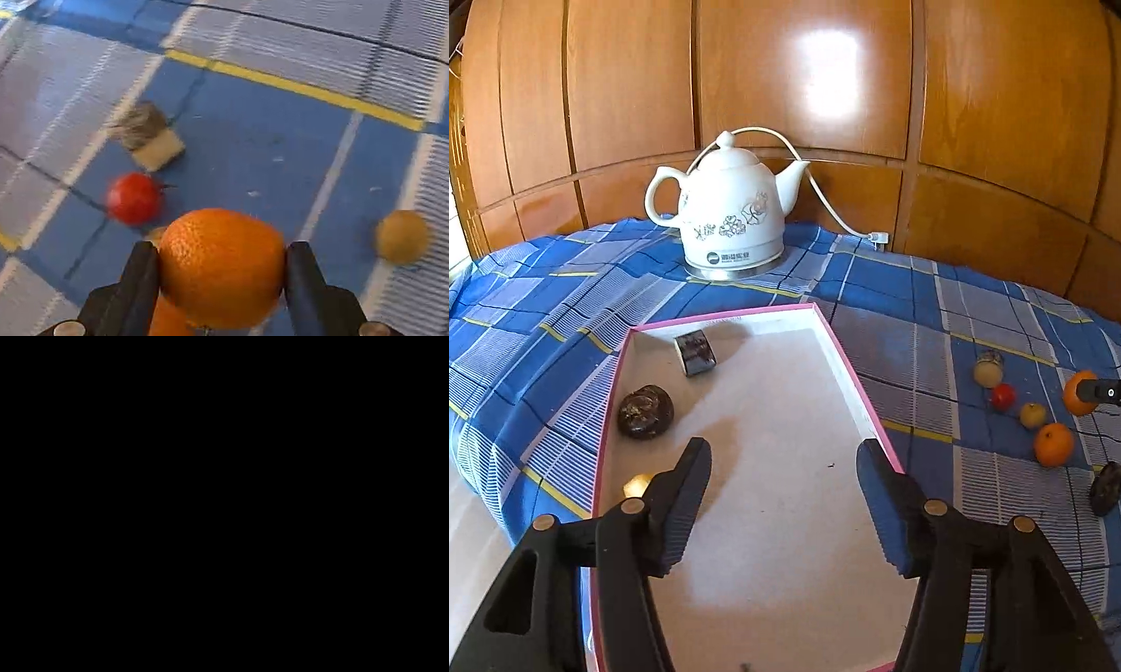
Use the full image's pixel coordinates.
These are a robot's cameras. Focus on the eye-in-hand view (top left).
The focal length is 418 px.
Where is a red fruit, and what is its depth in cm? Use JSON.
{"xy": [132, 198], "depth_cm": 19.2}
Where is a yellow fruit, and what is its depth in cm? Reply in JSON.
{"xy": [403, 235], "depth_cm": 15.7}
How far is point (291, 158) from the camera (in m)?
0.207
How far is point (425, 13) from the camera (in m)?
0.238
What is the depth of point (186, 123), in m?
0.234
